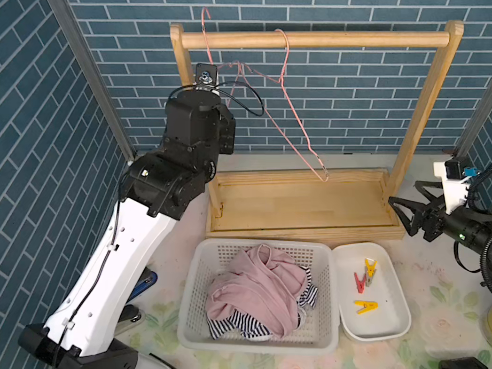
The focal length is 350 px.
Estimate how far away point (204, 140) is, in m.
0.465
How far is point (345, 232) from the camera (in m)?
0.978
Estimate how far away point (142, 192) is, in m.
0.429
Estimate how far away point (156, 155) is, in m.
0.477
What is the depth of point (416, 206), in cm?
58.9
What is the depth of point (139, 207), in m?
0.421
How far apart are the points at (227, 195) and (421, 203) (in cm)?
67.4
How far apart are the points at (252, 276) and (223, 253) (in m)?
0.131
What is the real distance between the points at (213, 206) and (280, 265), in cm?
28.1
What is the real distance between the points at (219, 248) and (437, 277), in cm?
59.7
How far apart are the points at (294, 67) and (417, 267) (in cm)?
67.0
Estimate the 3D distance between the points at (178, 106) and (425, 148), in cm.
107.2
